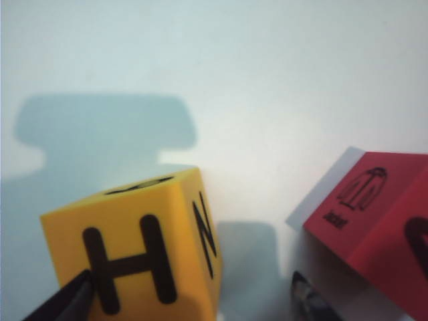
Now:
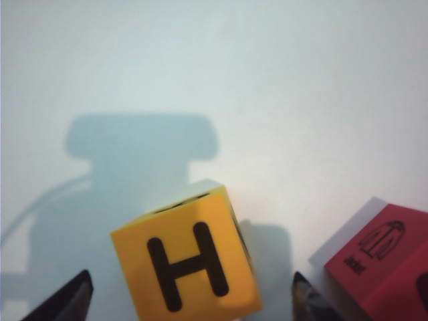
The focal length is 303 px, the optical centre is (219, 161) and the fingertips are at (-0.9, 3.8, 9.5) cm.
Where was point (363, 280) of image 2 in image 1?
[346, 234]
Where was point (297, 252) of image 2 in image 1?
[273, 215]
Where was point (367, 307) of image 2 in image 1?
[353, 263]
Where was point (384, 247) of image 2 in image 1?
[366, 196]
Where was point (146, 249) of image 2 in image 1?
[82, 240]
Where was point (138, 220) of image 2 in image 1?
[76, 203]
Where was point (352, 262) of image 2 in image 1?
[332, 217]
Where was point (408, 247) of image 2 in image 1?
[393, 192]
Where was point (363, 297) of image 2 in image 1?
[348, 253]
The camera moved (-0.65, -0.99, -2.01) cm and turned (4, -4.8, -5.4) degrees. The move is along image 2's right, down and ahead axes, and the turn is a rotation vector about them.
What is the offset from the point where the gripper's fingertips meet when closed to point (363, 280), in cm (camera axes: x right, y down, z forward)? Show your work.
In image 1: (346, 234)
Lens distortion: small
With the camera's turn undone = (346, 234) rotated by (-4, 4.8, 5.4) degrees = (371, 274)
Shift in x = 371 - 363 = 8 px, too small to triangulate
Depth by eye ≈ 13.3 cm
Right of the camera = (x - centre x) · depth / focal length = (363 - 219) · 13.3 / 303 = 6.3 cm
Down from the camera = (y - centre y) · depth / focal length = (280 - 161) · 13.3 / 303 = 5.2 cm
From the fingertips = (right, down, depth) - fingertips = (6.3, 5.2, 13.3) - (-0.9, 3.8, 9.5) = (7.2, 1.4, 3.8) cm
Would closing now pinch that exact spot? no
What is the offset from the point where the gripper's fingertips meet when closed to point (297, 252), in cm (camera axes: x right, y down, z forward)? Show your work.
In image 1: (273, 215)
Lens distortion: small
With the camera's turn undone = (273, 215) rotated by (-4, 4.8, 5.4) degrees = (294, 245)
Shift in y = 245 - 252 = -7 px, too small to triangulate
Depth by eye ≈ 17.2 cm
Right of the camera = (x - centre x) · depth / focal length = (297 - 219) · 17.2 / 303 = 4.4 cm
Down from the camera = (y - centre y) · depth / focal length = (252 - 161) · 17.2 / 303 = 5.2 cm
From the fingertips = (right, down, depth) - fingertips = (4.4, 5.2, 17.2) - (-0.9, 3.8, 9.5) = (5.3, 1.4, 7.7) cm
Would closing now pinch that exact spot? no
